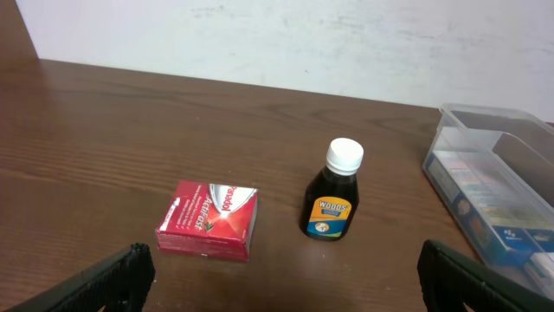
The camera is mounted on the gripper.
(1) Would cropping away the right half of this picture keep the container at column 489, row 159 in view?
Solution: no
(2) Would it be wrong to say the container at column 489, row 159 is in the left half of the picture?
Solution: yes
